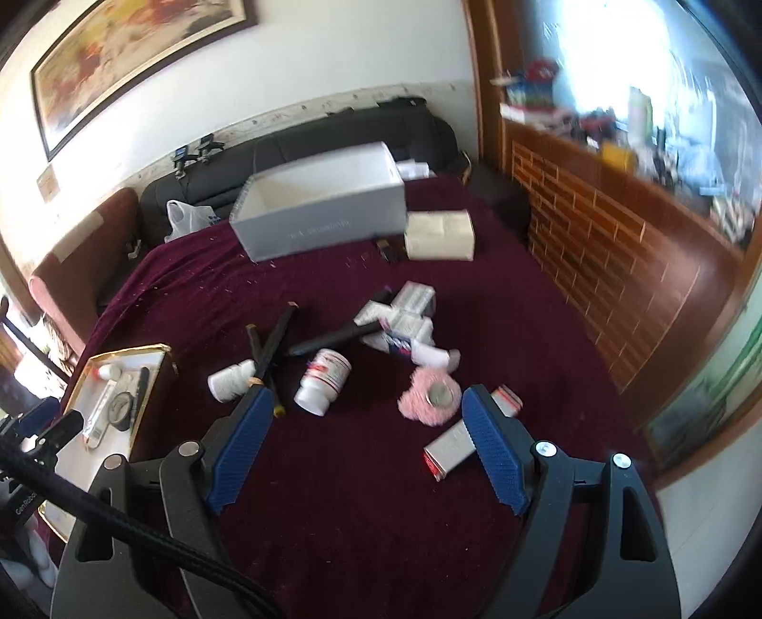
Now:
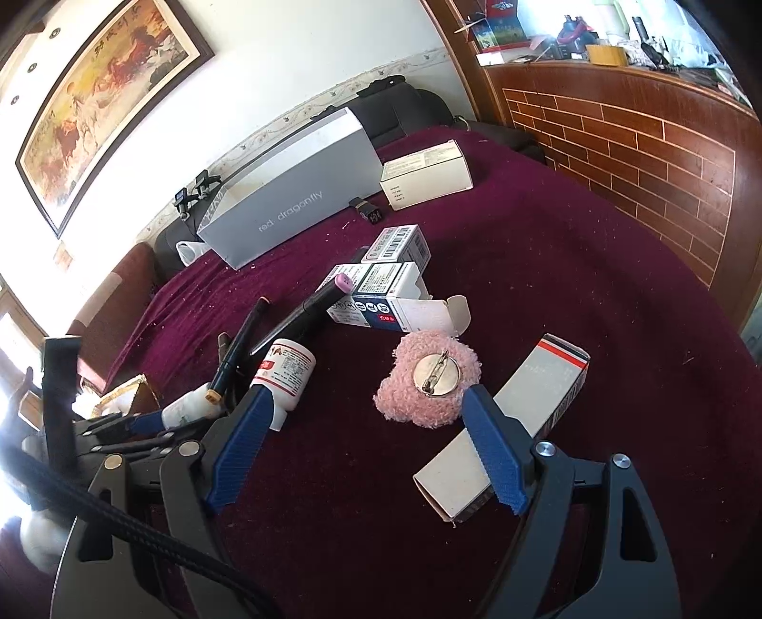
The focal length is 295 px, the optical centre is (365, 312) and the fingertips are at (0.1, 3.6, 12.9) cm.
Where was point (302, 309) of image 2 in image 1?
[351, 333]
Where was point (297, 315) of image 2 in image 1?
[345, 337]
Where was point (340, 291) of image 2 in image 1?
[380, 328]
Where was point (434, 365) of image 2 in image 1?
[439, 389]
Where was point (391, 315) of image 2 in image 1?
[409, 351]
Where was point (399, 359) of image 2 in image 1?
[417, 382]
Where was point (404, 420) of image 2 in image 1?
[415, 418]
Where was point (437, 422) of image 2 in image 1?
[436, 422]
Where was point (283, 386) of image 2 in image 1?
[332, 385]
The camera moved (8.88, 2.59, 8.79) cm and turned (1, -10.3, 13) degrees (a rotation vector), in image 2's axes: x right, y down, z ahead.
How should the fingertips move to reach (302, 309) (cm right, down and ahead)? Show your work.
In image 1: (351, 333)
Lens distortion: small
With the camera's turn undone = (351, 333) rotated by (-1, 10.3, -13) degrees = (410, 335)
Disparity in x = 410 - 302 = 108 px
Pixels from centre = 410 - 365 = 45 px
Depth = (focal length · move right - pixels from centre · move ahead) / disparity = (295 · 8.88 - 45 · 8.79) / 108 = (2619.6 - 395.55) / 108 = 2224.05 / 108 = 20.6 cm
Right of the camera = (x - centre x) · depth / focal length = (302 - 365) · 20.6 / 295 = -4.4 cm
Down from the camera = (y - centre y) · depth / focal length = (309 - 312) · 20.6 / 295 = -0.2 cm
Offset = (right, down, depth) - fingertips = (-4.4, -0.2, 20.6) - (0.1, 3.6, 12.9) = (-4.5, -3.8, 7.7) cm
If I closed now, would that point be between the fingertips? no
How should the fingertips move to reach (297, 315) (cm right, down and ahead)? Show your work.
In image 1: (345, 337)
Lens distortion: small
With the camera's turn undone = (345, 337) rotated by (-1, 10.3, -13) degrees = (405, 340)
Disparity in x = 405 - 297 = 108 px
Pixels from centre = 405 - 365 = 40 px
Depth = (focal length · move right - pixels from centre · move ahead) / disparity = (295 · 8.88 - 40 · 8.79) / 108 = (2619.6 - 351.6) / 108 = 2268 / 108 = 21.0 cm
Right of the camera = (x - centre x) · depth / focal length = (297 - 365) · 21.0 / 295 = -4.8 cm
Down from the camera = (y - centre y) · depth / focal length = (315 - 312) · 21.0 / 295 = 0.2 cm
Offset = (right, down, depth) - fingertips = (-4.8, 0.2, 21.0) - (0.1, 3.6, 12.9) = (-4.9, -3.4, 8.1) cm
If I closed now, would that point be between the fingertips? no
